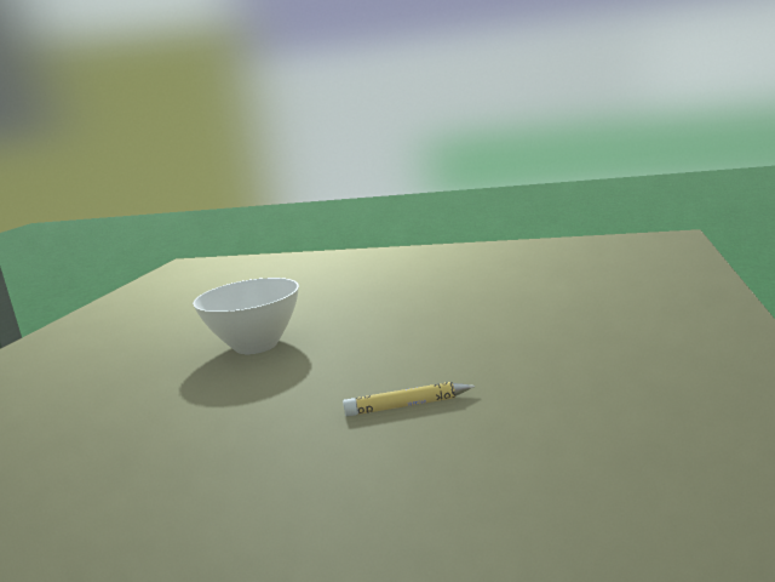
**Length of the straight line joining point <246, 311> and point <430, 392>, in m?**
0.204 m.

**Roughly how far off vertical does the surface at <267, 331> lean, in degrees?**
31°.

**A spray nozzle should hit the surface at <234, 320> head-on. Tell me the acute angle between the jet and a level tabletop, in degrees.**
19°.

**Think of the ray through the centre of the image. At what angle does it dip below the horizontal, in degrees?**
17°.

